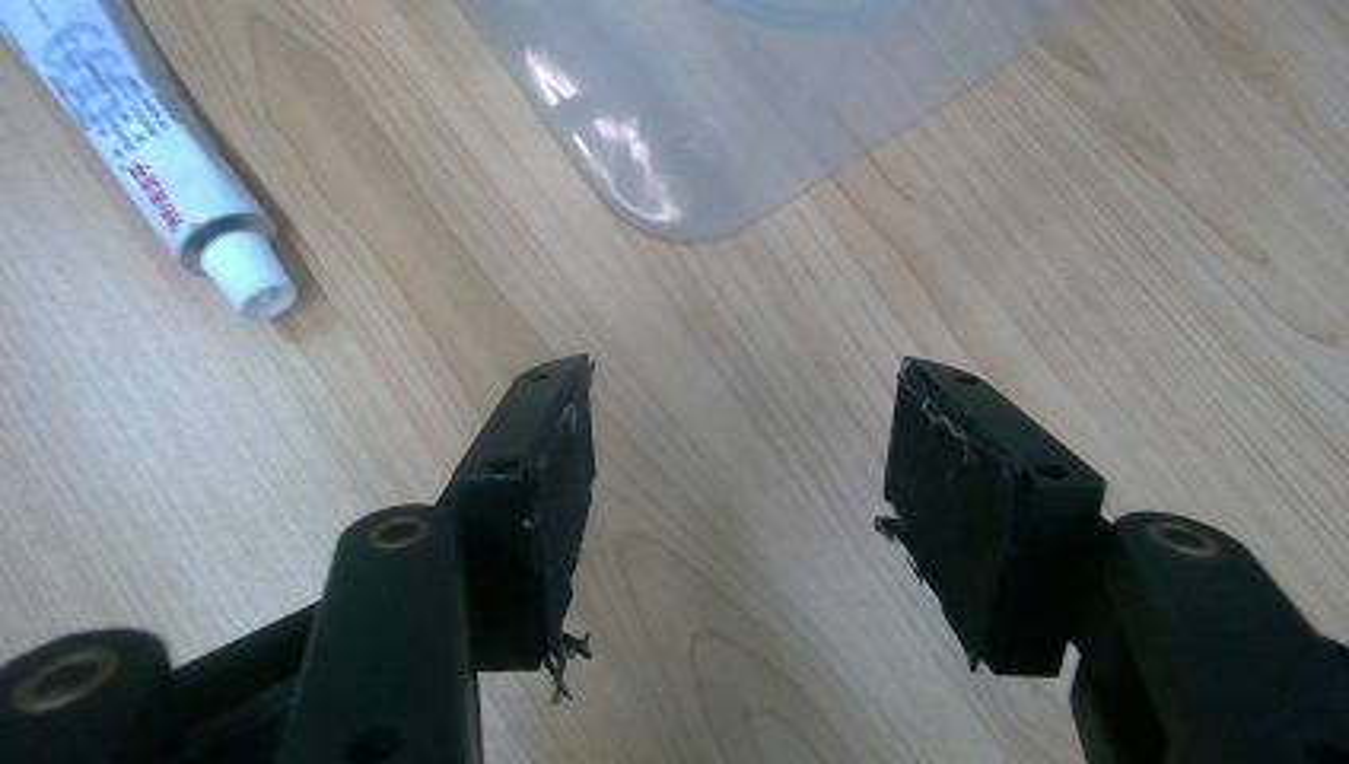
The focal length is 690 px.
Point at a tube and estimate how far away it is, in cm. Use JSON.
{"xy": [81, 39], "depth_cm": 16.7}
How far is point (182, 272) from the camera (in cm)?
17.0
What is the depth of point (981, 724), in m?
0.175
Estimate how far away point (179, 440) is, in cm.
16.0
